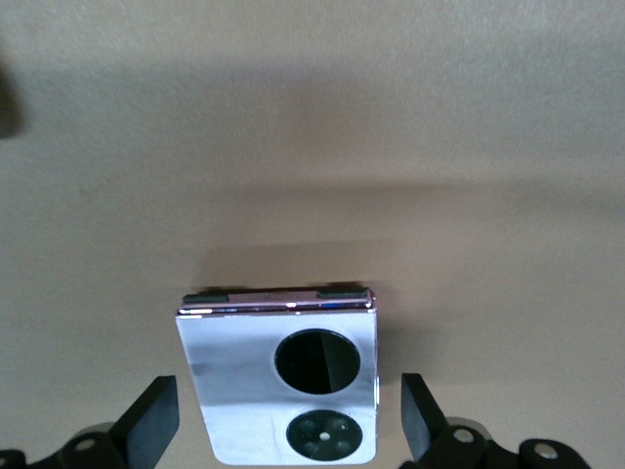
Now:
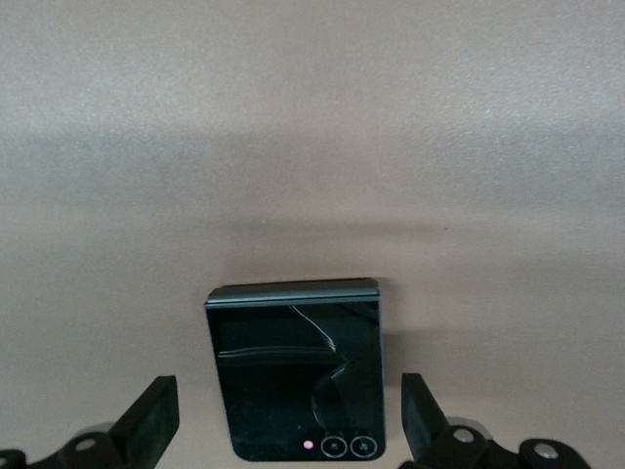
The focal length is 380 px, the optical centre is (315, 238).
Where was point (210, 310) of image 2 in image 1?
moved
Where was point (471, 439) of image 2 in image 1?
on the gripper
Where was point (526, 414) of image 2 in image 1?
[169, 51]
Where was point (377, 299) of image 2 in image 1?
moved
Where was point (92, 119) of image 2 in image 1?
out of view
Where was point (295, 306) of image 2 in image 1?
moved
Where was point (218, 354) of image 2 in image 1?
moved
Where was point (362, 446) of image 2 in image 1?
moved
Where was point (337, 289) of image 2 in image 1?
moved
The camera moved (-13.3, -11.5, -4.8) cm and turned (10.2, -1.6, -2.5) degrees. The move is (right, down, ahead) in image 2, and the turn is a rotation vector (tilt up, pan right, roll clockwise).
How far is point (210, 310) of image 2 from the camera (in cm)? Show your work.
Match in image 1: it moved, so can't triangulate
Depth by eye ≈ 15.3 cm
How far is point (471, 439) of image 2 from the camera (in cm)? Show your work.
Match in image 1: it moves with the camera, so can't triangulate
Depth by eye ≈ 10.1 cm
